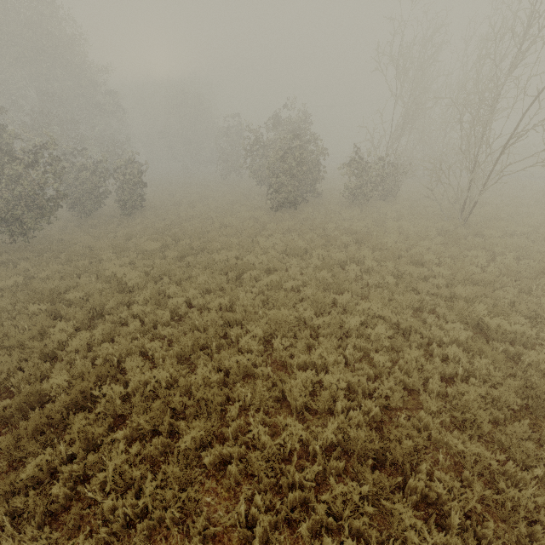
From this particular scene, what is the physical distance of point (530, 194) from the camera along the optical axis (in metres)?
19.8

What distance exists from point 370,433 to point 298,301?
4310 millimetres

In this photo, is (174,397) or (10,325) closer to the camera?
(174,397)

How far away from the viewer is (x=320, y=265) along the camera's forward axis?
10.1 m

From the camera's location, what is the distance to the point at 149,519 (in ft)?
12.8

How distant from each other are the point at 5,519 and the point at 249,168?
74.1 feet

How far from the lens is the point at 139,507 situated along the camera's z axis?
13.1 ft

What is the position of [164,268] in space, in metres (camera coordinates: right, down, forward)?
(-4.27, -0.15, 10.80)

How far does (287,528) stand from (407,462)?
2104mm

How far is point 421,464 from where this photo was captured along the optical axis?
4277 mm

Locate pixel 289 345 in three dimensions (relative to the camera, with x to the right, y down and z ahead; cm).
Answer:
(43, 189, 707)

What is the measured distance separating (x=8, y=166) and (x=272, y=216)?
13.4m

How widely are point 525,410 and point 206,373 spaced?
6.41 meters

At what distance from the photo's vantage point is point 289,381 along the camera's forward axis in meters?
5.67

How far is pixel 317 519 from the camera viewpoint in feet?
12.0

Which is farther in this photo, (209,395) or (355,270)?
(355,270)

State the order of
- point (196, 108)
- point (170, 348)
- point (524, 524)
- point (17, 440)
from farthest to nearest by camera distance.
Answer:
point (196, 108)
point (170, 348)
point (17, 440)
point (524, 524)

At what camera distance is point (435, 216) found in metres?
15.8

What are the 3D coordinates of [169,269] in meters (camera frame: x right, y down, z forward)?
(-4.12, -0.12, 10.95)

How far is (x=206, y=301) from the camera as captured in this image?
869cm

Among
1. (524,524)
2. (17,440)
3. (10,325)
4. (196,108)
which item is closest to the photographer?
(524,524)

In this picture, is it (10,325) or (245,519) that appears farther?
(10,325)

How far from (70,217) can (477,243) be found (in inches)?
982
